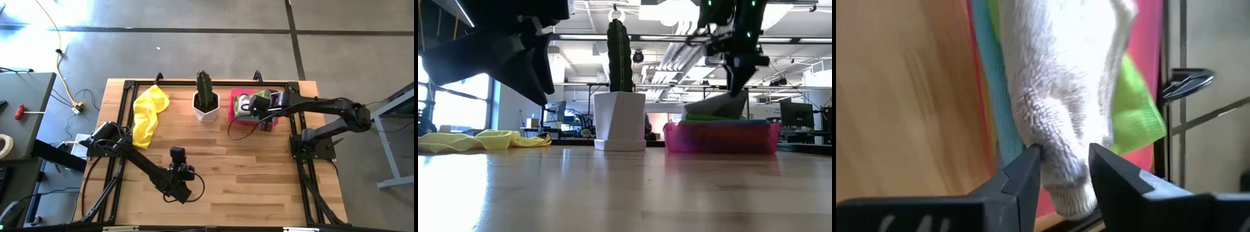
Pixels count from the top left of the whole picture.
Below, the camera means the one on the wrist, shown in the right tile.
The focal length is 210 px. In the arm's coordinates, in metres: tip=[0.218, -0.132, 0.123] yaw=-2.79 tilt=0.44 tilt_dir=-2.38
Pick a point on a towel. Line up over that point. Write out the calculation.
Towel: at (1059, 170)
Going straight down, the gripper lands at: (1066, 152)
Gap right in the picture ≈ -0.006 m
Gap up in the picture ≈ -0.007 m
Picture right, in the arm's axes = (cos(yaw), sin(yaw)) = (cos(-2.79), sin(-2.79)) = (-0.939, -0.344)
Picture up, in the arm's axes = (-sin(yaw), cos(yaw)) = (0.344, -0.939)
Move = gap right × picture right + gap up × picture up = -0.006 × (-0.939, -0.344) + (-0.007) × (0.344, -0.939) = (0.003, 0.009) m
Target = tip + move = (0.218, -0.132) + (0.003, 0.009) = (0.221, -0.123) m
Length of the move = √(0.003² + 0.009²) = 0.009 m
Lined up already (within 0.02 m)? 0.009 < 0.02, so yes
